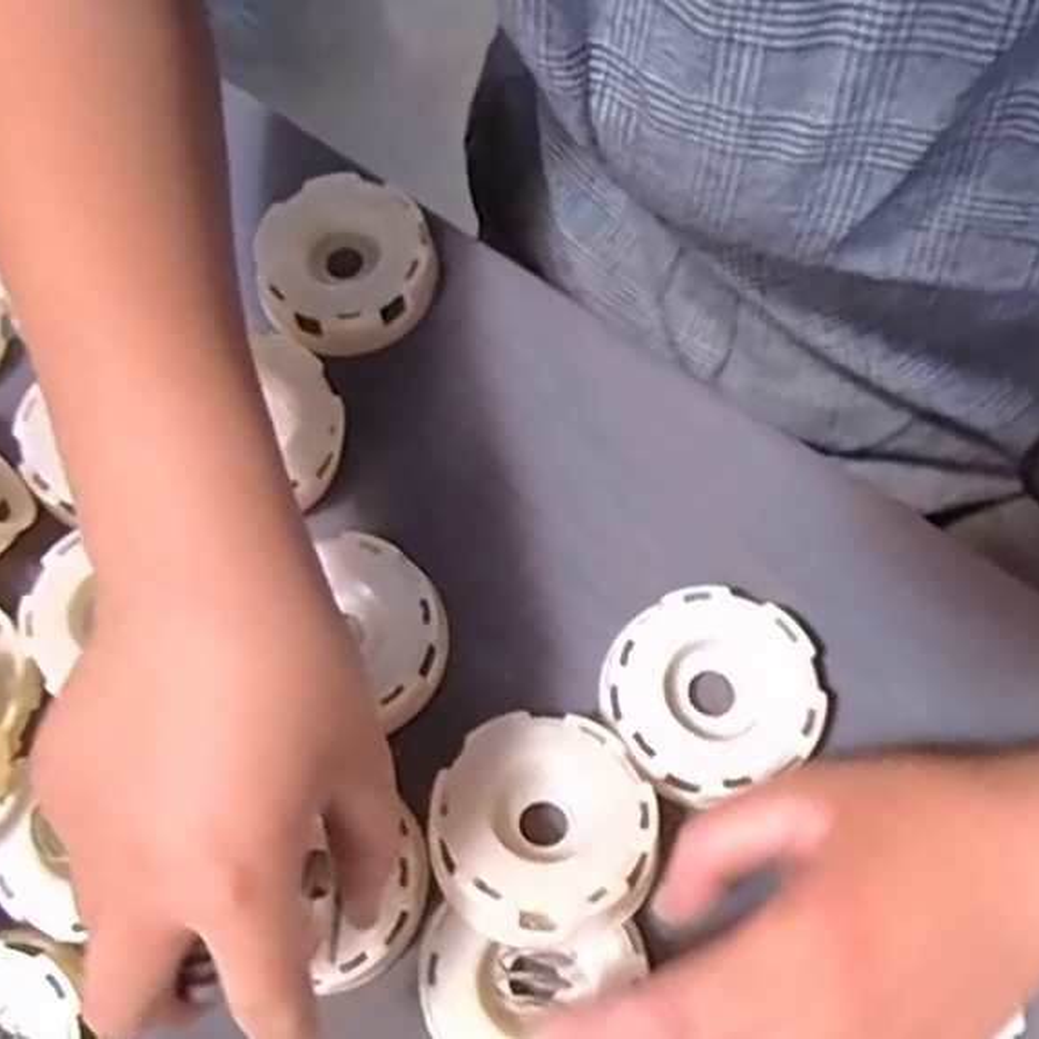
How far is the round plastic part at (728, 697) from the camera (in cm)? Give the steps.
Endpoints: (632, 758), (809, 632)
Actual size ≈ 6.8 cm
Size in pixels = √((809 - 632)² + (758 - 632)²) = 217 px
Focal length ≈ 1090 px
Depth = focal length × actual size / size in pixels = 1090 × 6.8 / 217 = 34.2 cm
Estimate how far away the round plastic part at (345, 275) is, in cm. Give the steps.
Endpoints: (253, 257), (439, 257)
Actual size ≈ 7.0 cm
Size in pixels = 439 - 253 = 186 px
Depth = focal length × actual size / size in pixels = 1090 × 7.0 / 186 = 41.0 cm
